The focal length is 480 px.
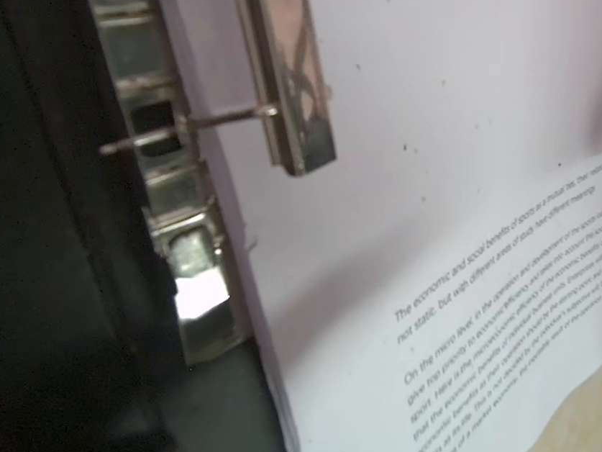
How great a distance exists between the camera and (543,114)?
13.7cm

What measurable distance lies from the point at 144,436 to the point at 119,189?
0.040m

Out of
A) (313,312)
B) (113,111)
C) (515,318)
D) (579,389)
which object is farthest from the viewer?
(579,389)

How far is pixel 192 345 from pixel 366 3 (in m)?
0.070

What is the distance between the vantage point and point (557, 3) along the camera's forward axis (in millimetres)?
129

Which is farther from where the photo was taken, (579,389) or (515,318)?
(579,389)

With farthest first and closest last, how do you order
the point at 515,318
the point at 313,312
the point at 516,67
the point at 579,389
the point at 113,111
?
1. the point at 579,389
2. the point at 515,318
3. the point at 516,67
4. the point at 313,312
5. the point at 113,111

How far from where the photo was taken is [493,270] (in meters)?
0.141

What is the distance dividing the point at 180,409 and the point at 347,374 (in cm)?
3.7

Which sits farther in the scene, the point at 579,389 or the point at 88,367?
the point at 579,389

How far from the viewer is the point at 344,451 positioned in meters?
0.120

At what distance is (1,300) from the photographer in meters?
0.078

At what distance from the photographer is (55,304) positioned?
3.18 inches

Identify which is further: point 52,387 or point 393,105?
point 393,105

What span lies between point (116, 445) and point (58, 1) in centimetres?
6.4

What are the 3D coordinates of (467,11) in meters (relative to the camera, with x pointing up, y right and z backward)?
(0.050, 0.041, -0.111)

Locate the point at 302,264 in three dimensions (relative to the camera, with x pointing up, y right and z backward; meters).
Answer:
(-0.007, 0.001, -0.101)

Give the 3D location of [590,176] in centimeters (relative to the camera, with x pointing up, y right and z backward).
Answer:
(1.7, 10.8, -16.2)

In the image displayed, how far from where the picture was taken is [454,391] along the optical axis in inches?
5.61

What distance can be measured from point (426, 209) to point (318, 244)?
32 millimetres

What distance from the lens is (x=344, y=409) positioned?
0.383 ft

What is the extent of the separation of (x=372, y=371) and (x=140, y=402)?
0.171 ft

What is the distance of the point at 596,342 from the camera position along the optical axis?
0.198m
